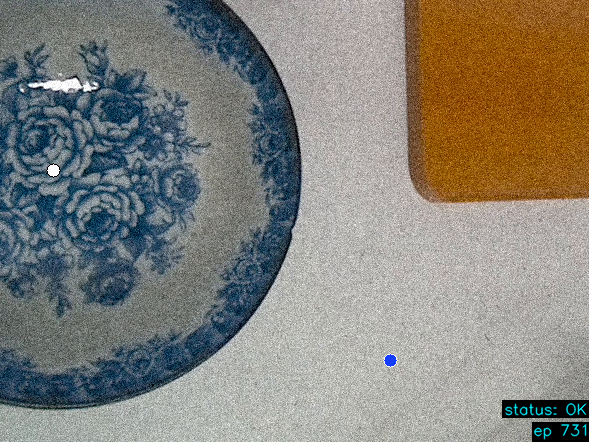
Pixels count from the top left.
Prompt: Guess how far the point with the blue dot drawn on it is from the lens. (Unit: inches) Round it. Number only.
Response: 11

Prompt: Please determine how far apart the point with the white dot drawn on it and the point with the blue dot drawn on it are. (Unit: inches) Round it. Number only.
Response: 7

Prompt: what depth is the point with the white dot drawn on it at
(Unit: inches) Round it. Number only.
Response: 8

